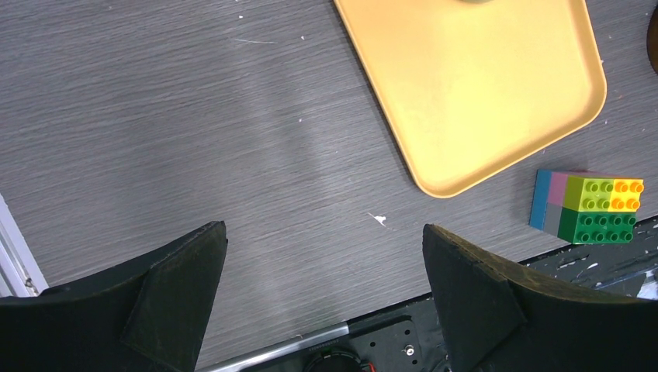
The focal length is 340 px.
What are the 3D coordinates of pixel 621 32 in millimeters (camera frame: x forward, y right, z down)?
(342, 301, -160)

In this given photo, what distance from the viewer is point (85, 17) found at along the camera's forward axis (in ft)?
0.896

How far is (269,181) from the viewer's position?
1.056ft

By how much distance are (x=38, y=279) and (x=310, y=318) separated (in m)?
0.263

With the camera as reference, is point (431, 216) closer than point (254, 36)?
No

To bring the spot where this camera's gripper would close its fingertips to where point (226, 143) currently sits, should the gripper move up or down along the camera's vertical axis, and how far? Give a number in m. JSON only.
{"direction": "up", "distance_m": 0.059}

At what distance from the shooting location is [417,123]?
32.9 cm

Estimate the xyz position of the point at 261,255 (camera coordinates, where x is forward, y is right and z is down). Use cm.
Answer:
(33.5, -6.7, 6.7)

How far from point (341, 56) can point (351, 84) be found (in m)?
0.026

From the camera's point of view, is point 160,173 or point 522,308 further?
point 160,173

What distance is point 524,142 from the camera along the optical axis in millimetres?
350

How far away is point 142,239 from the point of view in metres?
0.315

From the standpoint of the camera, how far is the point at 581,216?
311mm

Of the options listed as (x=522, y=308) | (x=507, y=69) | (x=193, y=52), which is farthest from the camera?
(x=507, y=69)

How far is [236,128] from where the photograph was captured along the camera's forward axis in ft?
1.010

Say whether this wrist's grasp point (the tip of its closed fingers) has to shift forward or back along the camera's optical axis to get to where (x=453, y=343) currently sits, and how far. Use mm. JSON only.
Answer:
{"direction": "back", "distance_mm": 37}

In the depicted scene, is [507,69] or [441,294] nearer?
[441,294]

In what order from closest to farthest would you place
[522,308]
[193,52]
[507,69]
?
[522,308] < [193,52] < [507,69]

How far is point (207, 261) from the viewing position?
12.6 centimetres

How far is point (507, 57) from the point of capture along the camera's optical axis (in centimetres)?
33.0

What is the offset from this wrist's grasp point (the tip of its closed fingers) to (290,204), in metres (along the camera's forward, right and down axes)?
(0.180, -0.035, -0.002)

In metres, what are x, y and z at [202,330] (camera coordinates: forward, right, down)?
(0.123, -0.046, 0.053)

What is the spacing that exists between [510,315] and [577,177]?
0.999 feet

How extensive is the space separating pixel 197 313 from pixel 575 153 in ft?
1.340

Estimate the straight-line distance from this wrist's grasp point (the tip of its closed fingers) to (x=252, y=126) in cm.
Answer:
18.9

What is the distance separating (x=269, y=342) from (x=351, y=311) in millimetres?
93

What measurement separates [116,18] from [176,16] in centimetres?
4.8
